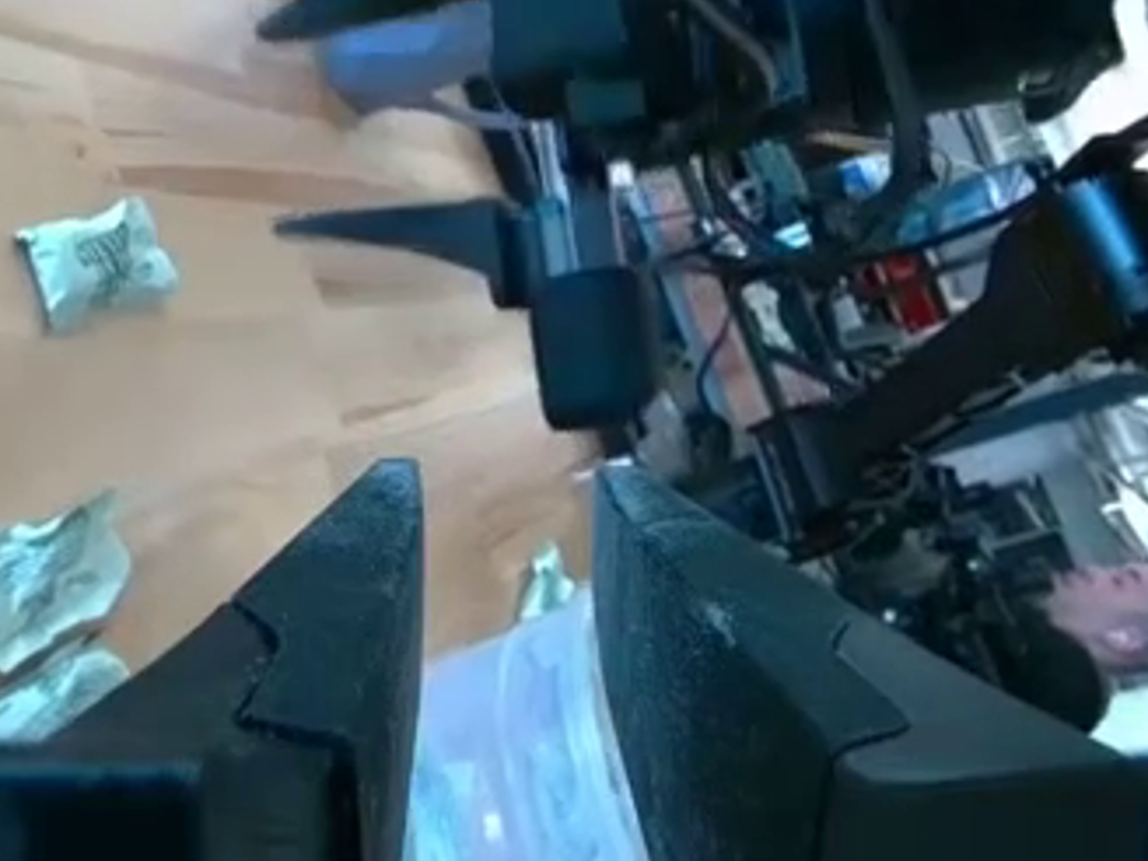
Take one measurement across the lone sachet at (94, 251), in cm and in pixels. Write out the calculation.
Real size ≈ 2.7 cm
Edges: (84, 217), (112, 311)
Apparent size = sqrt((112 - 84)^2 + (311 - 217)^2) = 98 px
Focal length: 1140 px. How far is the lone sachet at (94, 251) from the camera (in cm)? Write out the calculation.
Distance = focal length * real size / apparent size = 1140 * 2.7 / 98 = 31.4 cm
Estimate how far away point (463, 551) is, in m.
0.478
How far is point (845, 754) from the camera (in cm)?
6.0
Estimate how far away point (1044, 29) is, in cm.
25.4
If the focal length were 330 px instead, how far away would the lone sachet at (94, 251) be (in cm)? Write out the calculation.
Distance = focal length * real size / apparent size = 330 * 2.7 / 98 = 9.1 cm
